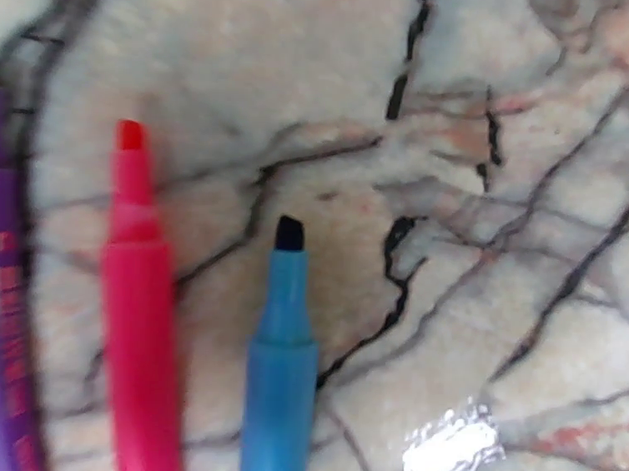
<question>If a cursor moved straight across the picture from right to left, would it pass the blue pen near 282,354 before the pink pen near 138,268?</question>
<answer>Yes.</answer>
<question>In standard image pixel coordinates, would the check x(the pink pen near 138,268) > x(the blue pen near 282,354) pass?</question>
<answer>No.</answer>
